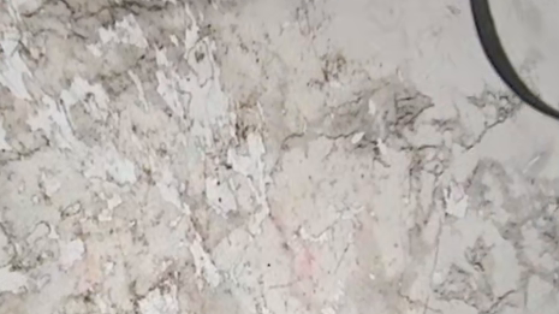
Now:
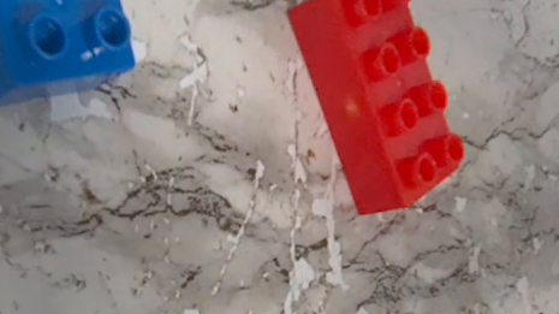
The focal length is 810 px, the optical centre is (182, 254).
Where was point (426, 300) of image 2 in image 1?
out of view
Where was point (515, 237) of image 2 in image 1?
out of view
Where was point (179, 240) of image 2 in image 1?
out of view
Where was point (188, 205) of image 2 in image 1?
out of view
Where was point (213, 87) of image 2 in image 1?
out of view
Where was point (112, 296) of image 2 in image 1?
out of view
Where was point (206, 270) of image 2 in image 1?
out of view
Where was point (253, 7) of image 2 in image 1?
out of view
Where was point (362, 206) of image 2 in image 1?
out of view
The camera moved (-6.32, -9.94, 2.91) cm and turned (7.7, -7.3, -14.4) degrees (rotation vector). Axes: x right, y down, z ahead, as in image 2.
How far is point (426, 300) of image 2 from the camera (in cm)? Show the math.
Same point in image 1: out of view, so can't triangulate
Depth: about 27.5 cm
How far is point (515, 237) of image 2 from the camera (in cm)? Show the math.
Same point in image 1: out of view, so can't triangulate
Depth: about 31.1 cm
